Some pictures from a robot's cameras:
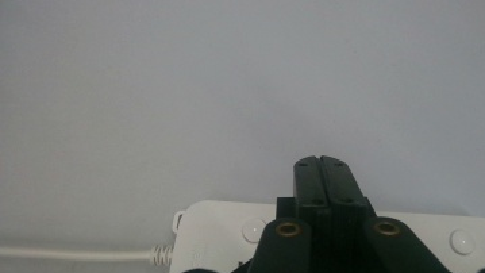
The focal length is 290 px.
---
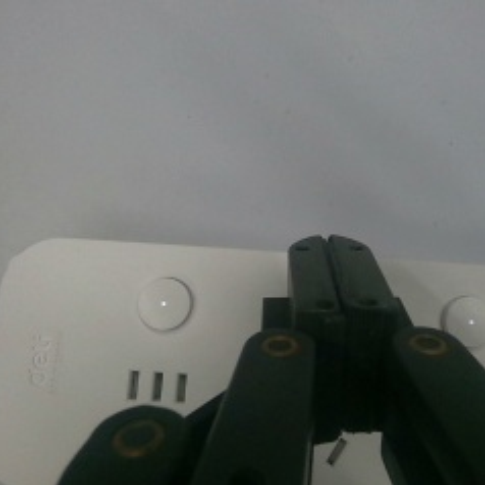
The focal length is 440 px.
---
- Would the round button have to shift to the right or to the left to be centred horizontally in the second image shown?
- right
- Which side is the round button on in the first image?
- right
